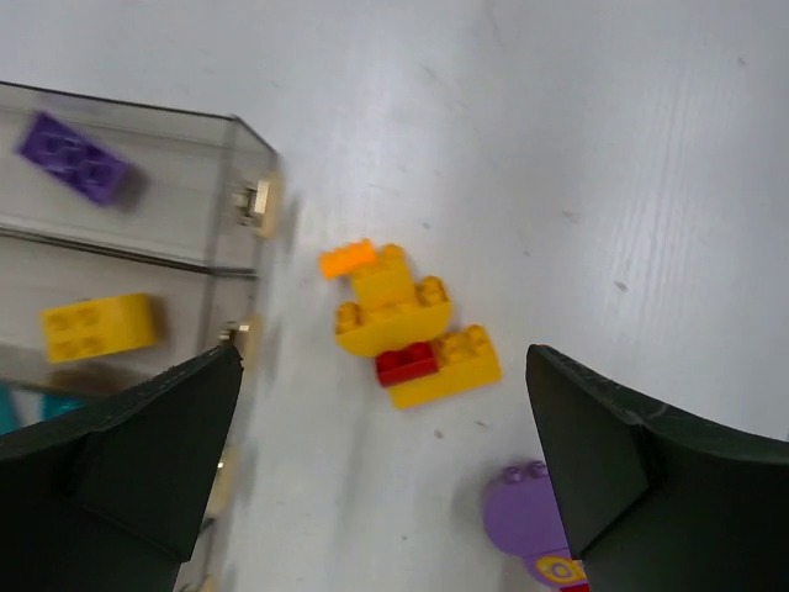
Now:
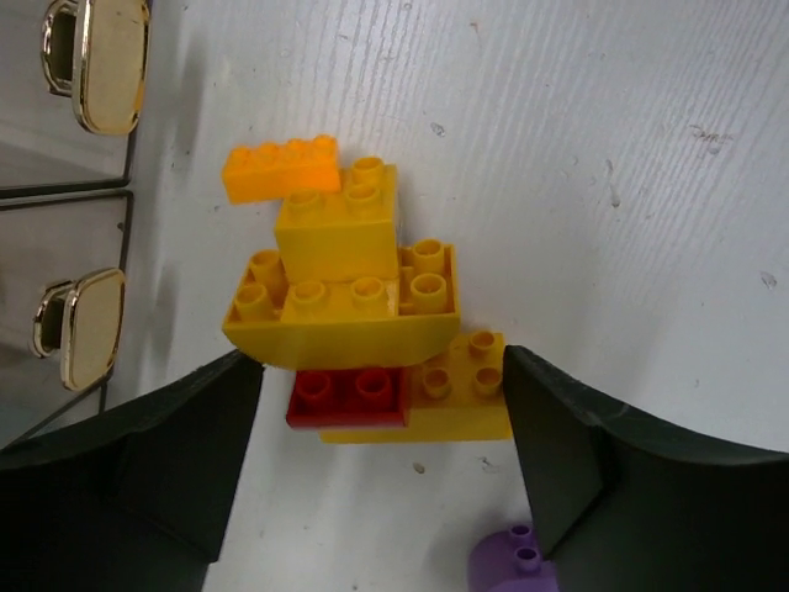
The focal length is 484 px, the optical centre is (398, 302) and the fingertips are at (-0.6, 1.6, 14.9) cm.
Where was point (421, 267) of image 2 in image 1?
[427, 287]
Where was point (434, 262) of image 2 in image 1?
[433, 284]
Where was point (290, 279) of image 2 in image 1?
[363, 308]
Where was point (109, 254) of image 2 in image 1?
[243, 313]
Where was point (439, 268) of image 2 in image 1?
[436, 285]
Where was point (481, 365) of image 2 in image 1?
[475, 339]
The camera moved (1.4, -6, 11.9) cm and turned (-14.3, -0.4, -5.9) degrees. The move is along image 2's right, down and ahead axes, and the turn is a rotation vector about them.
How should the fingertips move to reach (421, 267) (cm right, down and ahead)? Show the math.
In image 1: (427, 287)
Lens distortion: small
Corrected for the turn = (427, 287) rotated by (14.3, 0.4, 5.9) degrees = (439, 166)
Disparity in y = 166 - 267 = -101 px
Pixels from centre = 166 - 302 = -136 px
Depth = (focal length * move down - pixels from centre * move ahead) / disparity = (484 * (-6) - (-136) * 11.9) / (-101) = (-2904 - (-1618.4)) / (-101) = -1285.6 / (-101) = 12.7 cm
Right of the camera = (x - centre x) * depth / focal length = (421 - 398) * 12.7 / 484 = 0.6 cm
Down from the camera = (y - centre y) * depth / focal length = (267 - 302) * 12.7 / 484 = -0.9 cm
From the fingertips = (right, down, depth) - fingertips = (0.6, -0.9, 12.7) - (-0.6, 1.6, 14.9) = (1.2, -2.5, -2.2) cm
Between the fingers? no
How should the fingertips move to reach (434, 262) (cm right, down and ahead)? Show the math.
In image 1: (433, 284)
Lens distortion: small
Corrected for the turn = (433, 284) rotated by (14.3, 0.4, 5.9) degrees = (446, 164)
Disparity in y = 164 - 262 = -98 px
Pixels from centre = 164 - 302 = -138 px
Depth = (focal length * move down - pixels from centre * move ahead) / disparity = (484 * (-6) - (-138) * 11.9) / (-98) = (-2904 - (-1642.2)) / (-98) = -1261.8 / (-98) = 12.9 cm
Right of the camera = (x - centre x) * depth / focal length = (434 - 398) * 12.9 / 484 = 1.0 cm
Down from the camera = (y - centre y) * depth / focal length = (262 - 302) * 12.9 / 484 = -1.1 cm
From the fingertips = (right, down, depth) - fingertips = (1.0, -1.1, 12.9) - (-0.6, 1.6, 14.9) = (1.6, -2.7, -2.0) cm
Between the fingers? no
